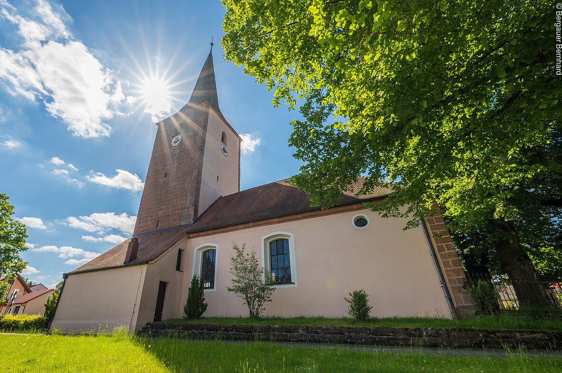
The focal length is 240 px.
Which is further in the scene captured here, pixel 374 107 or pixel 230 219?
pixel 230 219

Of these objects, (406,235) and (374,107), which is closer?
(374,107)

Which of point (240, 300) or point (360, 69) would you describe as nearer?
point (360, 69)

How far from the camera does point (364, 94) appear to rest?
5.74 meters

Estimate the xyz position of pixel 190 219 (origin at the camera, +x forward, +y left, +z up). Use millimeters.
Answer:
(15502, 5736, -2095)

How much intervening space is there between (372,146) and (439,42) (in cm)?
238

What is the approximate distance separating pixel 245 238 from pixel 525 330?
1011 centimetres

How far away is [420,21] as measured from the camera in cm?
396

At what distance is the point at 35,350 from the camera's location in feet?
19.4

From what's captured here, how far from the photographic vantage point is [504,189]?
427 inches

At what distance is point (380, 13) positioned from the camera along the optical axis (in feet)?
12.9

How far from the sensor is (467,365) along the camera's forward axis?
3863mm

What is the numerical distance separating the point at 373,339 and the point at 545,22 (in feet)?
23.4

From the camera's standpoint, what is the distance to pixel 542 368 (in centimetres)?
352

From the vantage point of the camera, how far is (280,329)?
7.04 metres

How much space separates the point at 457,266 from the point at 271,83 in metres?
8.84

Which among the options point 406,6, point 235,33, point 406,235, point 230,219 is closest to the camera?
point 406,6

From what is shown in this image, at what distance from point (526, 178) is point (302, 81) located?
10.4 m

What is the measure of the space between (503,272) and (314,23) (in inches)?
596

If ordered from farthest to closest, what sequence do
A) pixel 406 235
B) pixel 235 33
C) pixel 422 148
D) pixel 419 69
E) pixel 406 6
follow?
pixel 406 235, pixel 235 33, pixel 422 148, pixel 419 69, pixel 406 6

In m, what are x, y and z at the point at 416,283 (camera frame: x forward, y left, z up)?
(8.74, -4.82, -3.48)

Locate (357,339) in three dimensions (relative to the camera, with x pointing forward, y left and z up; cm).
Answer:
(618, -193, -388)

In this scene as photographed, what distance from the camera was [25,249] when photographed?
19292mm
